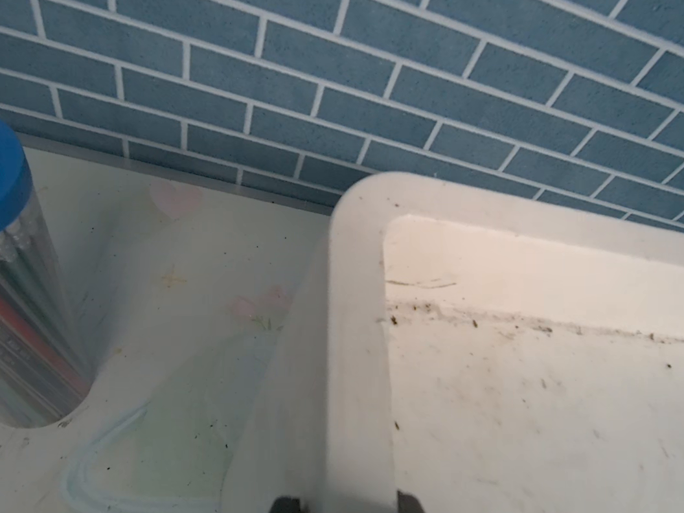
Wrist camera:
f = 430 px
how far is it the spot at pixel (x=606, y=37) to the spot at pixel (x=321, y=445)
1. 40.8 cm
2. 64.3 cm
1
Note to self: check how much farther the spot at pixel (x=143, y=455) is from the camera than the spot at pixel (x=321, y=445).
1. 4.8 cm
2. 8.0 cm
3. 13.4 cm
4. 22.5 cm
4
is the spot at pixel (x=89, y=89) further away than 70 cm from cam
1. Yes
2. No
2
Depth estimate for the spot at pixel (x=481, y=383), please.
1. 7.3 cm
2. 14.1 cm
2
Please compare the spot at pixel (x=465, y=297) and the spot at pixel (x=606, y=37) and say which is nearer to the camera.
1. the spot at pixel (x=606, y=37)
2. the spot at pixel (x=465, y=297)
2
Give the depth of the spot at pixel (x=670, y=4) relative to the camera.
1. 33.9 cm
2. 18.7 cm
1
